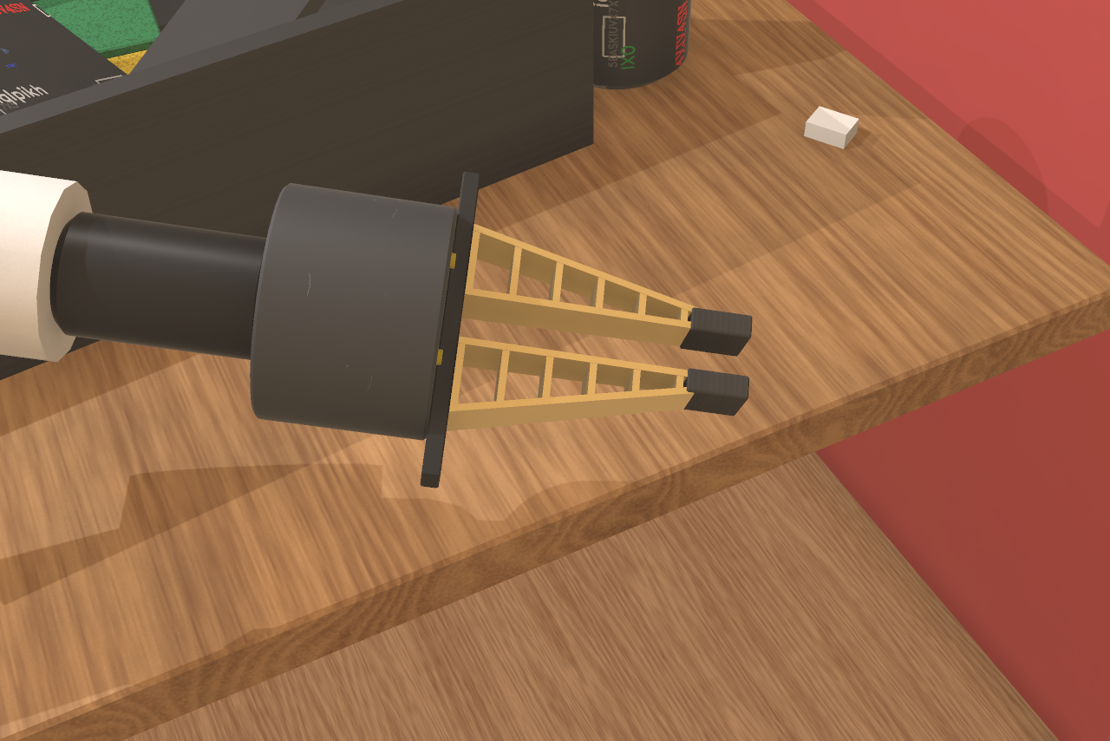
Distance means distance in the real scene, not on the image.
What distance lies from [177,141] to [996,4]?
59.9 cm

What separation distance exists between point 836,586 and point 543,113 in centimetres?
73.2

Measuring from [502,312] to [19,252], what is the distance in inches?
5.97

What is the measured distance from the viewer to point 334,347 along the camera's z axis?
397mm

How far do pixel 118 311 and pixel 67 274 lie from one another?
1.9 cm

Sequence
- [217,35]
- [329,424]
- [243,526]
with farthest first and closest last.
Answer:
[217,35] → [243,526] → [329,424]

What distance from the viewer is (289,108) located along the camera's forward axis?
1.947 feet

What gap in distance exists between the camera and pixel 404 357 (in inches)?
15.70

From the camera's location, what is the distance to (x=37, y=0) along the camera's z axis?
796mm

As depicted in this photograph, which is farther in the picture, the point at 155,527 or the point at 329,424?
the point at 155,527

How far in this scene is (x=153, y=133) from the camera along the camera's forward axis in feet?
1.85

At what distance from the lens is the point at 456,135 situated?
2.158 ft

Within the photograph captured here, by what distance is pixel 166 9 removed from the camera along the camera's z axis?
32.20 inches

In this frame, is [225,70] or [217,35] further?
[217,35]

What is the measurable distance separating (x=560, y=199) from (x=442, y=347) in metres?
0.27

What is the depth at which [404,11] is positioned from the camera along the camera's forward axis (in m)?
0.60

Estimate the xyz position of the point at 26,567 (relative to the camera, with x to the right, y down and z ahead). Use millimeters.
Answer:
(-211, 78, 524)

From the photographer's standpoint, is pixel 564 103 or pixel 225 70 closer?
pixel 225 70

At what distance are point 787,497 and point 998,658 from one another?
25.9 centimetres

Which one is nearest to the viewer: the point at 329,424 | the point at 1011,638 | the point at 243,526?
the point at 329,424

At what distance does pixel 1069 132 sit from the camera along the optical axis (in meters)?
0.89

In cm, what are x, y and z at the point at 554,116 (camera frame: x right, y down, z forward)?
(0.0, -13.3, 68.6)

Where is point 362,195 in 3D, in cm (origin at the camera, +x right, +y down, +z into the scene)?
(-6.2, -5.6, 42.3)
